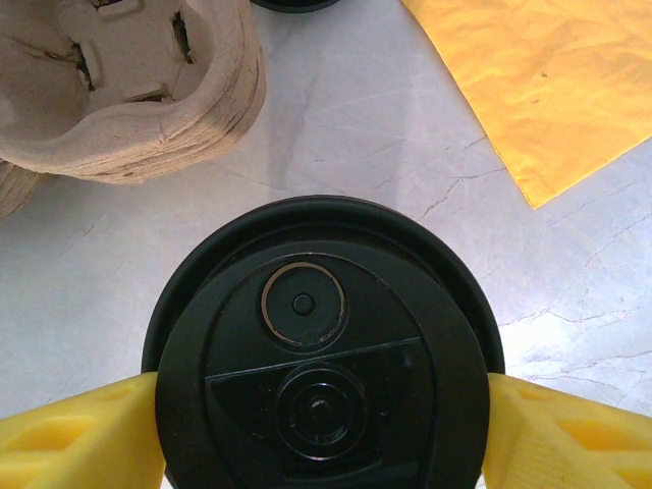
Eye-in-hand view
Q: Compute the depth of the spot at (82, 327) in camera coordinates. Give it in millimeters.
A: 229
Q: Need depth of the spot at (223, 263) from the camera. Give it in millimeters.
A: 92
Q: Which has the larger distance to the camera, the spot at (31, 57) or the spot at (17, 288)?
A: spot at (17, 288)
